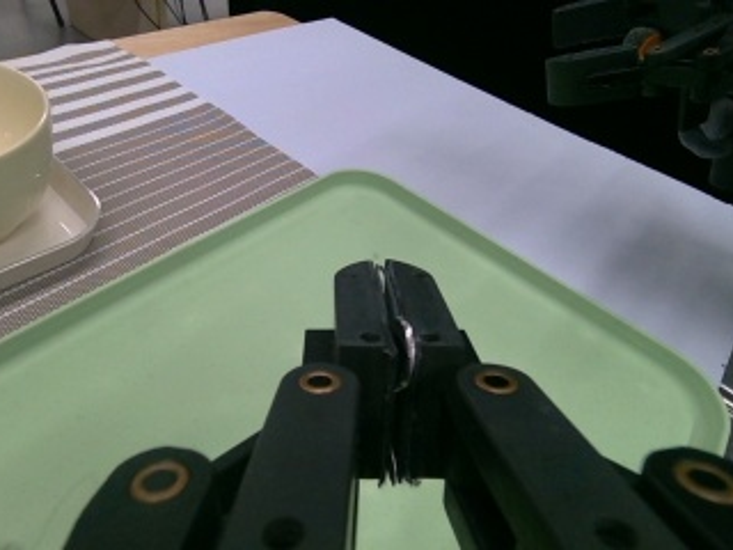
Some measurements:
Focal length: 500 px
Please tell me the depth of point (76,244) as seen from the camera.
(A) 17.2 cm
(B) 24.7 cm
(B)
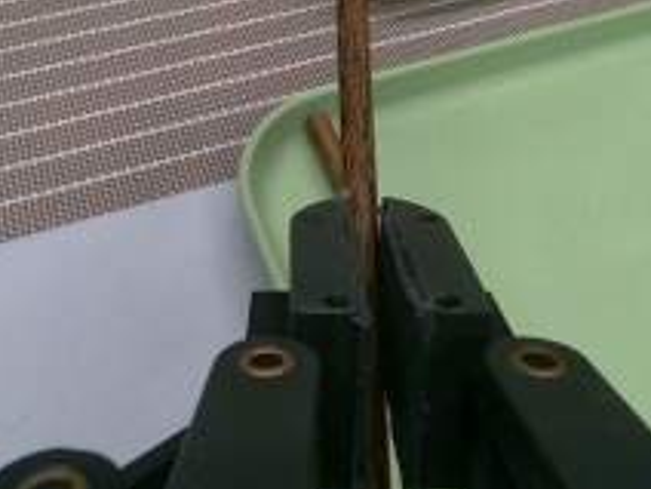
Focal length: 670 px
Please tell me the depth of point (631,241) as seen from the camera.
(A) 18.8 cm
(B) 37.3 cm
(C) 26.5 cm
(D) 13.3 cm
(A)
